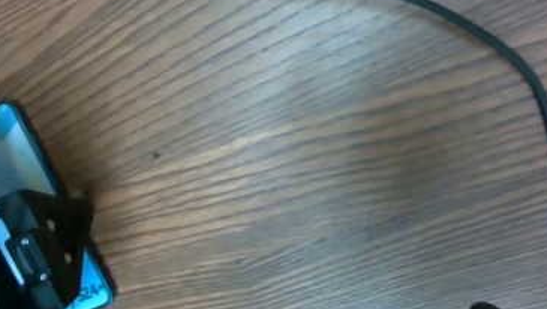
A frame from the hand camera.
Under 690mm from the camera, point x=289, y=281?

yes

Point x=331, y=248 is how far from the camera? I need it in mm. Number only.

302

Camera-to-point x=448, y=144 range? I need it in mm. Number only.

280

What depth does the camera see point x=445, y=75 at? I need it in mm. Number only.

273

Is distance camera to point x=138, y=23 smaller than 600mm?

yes

How far back from the lens is point x=537, y=17? I need it in mm. Number only.

261

Can you measure point x=289, y=281 to point x=537, y=17? I need it in mm. Number only.

202

How far does point x=23, y=242 lie from the point of view of this shot? I need it in mm. Number only.

240

